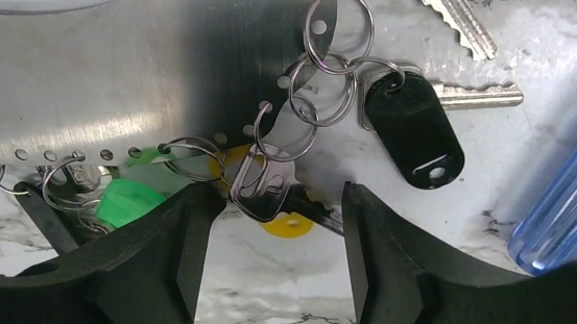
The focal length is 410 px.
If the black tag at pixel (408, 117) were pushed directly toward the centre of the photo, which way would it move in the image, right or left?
left
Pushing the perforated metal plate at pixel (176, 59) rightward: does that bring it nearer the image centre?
yes
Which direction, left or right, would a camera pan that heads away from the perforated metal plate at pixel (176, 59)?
right
